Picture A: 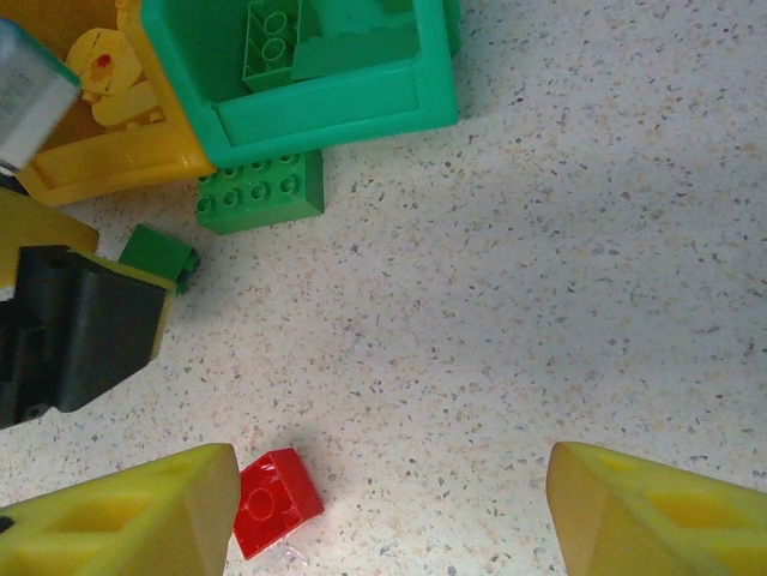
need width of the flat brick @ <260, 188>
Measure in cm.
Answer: 3.1
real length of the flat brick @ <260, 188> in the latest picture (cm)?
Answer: 6.6
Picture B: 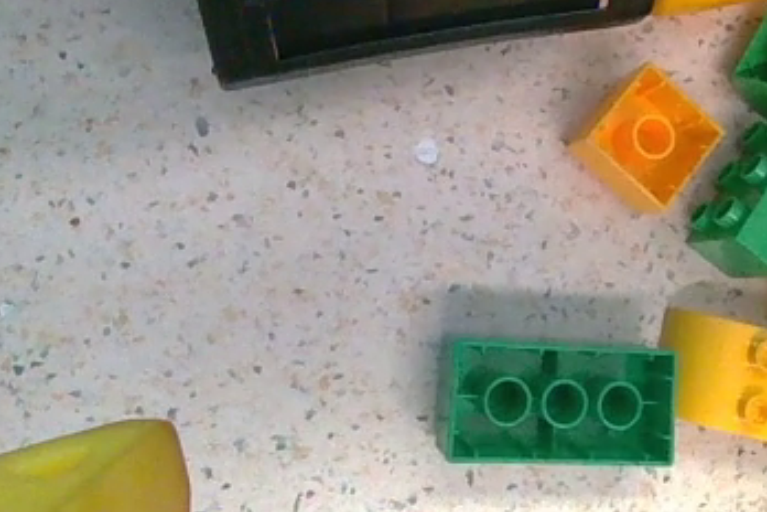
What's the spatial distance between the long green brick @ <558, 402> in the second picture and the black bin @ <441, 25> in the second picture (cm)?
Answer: 10.8
